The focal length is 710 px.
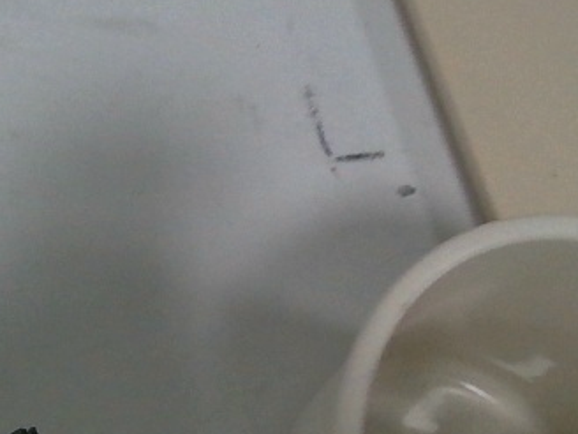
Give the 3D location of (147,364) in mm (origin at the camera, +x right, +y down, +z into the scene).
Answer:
(-40, 41, 192)

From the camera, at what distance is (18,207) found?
0.675 ft

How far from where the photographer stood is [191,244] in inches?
8.30

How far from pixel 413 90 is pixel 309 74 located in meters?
0.04

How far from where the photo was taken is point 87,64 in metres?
0.23

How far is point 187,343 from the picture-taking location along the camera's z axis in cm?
19.7

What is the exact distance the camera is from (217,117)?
233 millimetres

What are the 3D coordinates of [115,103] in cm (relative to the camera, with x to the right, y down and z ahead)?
(-5.6, -3.6, 22.8)

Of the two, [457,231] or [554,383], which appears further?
[457,231]

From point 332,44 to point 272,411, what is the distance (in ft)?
0.43

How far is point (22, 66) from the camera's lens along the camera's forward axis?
0.23 meters

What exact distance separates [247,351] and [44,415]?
0.06 meters

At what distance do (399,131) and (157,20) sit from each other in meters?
0.09

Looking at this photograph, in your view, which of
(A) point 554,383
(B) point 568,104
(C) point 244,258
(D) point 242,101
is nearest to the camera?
(A) point 554,383

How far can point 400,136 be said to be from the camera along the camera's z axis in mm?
243

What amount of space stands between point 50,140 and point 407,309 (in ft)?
0.46

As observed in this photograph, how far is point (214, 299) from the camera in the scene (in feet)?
0.67

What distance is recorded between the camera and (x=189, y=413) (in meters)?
0.19

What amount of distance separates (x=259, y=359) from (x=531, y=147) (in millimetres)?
123

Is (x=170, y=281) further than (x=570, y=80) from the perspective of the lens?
No

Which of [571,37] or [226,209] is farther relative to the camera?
[571,37]

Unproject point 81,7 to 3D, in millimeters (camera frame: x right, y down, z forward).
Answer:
(-71, -71, 243)

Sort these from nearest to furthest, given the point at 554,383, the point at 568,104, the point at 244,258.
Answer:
the point at 554,383 → the point at 244,258 → the point at 568,104
